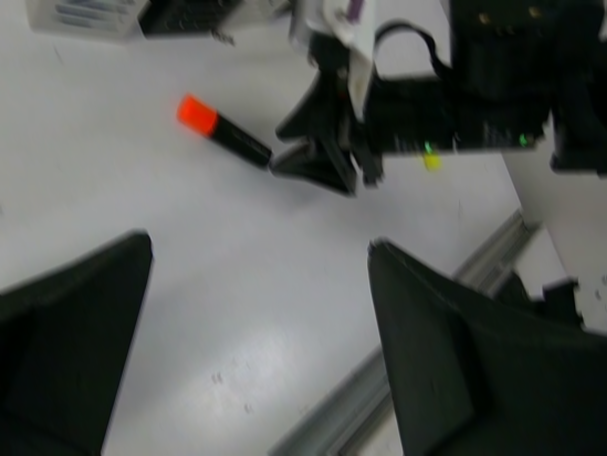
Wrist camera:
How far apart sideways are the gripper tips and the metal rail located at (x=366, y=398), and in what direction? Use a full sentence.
To line the gripper up with the metal rail located at (x=366, y=398), it needs to move 10.4 cm right.
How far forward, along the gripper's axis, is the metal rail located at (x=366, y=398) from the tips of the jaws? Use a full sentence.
Depth-wise, along the approach, the metal rail located at (x=366, y=398) lies in front of the fingers by 4.8 cm.
